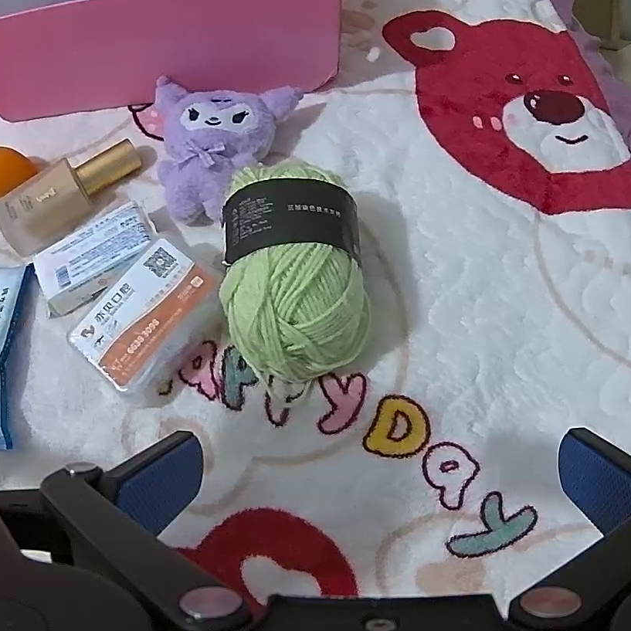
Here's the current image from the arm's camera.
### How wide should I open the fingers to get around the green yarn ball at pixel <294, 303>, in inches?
About 2.8 inches.

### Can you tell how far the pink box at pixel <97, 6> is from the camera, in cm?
Roughly 30.1 centimeters from the viewpoint.

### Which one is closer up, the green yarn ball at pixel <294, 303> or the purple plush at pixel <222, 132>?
The green yarn ball is in front.

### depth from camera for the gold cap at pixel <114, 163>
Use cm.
The depth is 35.3 centimeters.

